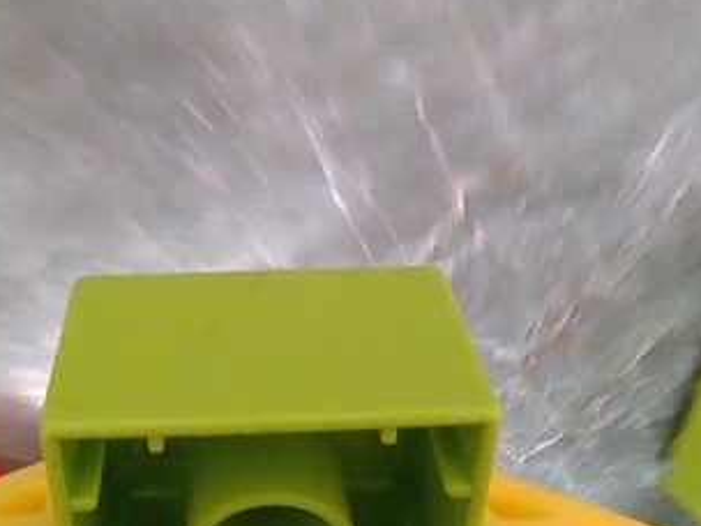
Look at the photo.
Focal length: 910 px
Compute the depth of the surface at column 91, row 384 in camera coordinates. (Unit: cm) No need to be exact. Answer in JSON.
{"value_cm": 6}
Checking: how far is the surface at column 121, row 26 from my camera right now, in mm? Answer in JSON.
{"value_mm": 151}
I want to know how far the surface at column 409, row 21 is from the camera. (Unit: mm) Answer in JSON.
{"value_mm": 167}
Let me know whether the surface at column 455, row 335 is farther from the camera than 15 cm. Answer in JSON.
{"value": false}
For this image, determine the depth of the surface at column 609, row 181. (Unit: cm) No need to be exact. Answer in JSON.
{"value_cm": 19}
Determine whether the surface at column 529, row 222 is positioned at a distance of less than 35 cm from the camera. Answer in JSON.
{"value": true}
